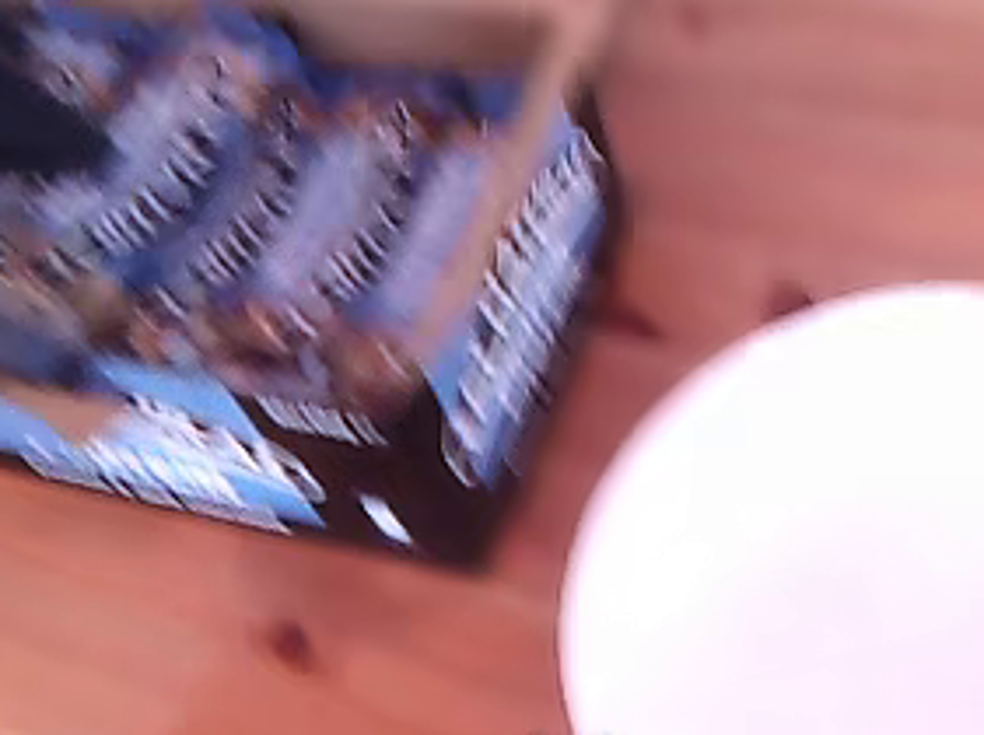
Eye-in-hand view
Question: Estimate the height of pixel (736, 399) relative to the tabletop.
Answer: 3.2 cm

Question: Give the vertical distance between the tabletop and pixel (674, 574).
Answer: 1.8 cm

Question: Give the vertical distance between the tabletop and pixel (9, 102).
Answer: 15.5 cm

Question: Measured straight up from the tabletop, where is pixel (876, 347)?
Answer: 3.0 cm

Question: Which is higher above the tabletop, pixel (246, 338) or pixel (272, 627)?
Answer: Pixel (246, 338)

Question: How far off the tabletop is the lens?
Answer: 39.8 cm

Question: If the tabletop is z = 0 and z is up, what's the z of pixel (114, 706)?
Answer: 0.0 cm

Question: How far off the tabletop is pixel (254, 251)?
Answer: 6.0 cm

